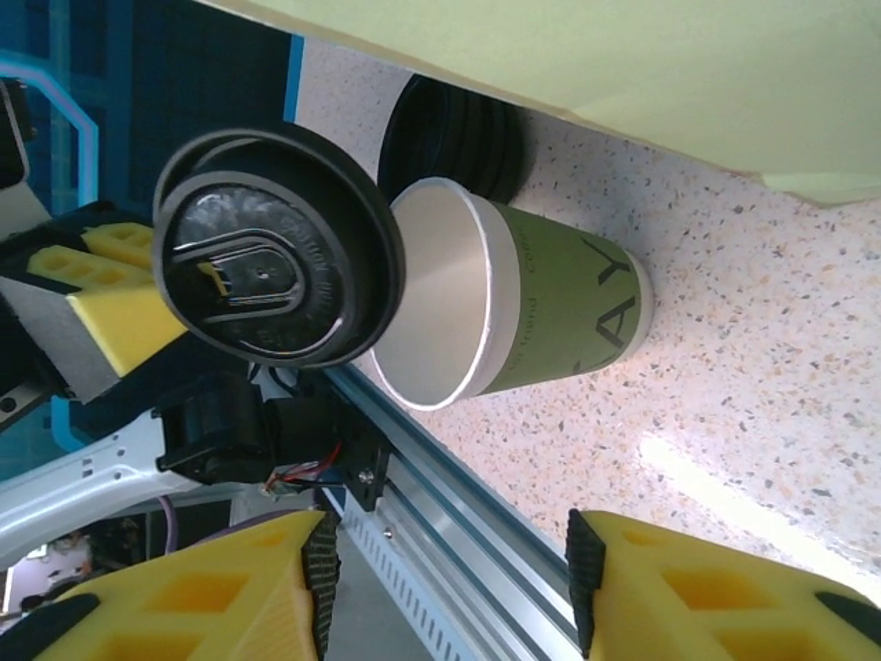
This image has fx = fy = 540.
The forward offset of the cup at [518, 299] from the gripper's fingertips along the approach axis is 10 cm.
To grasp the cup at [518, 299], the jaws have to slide right.
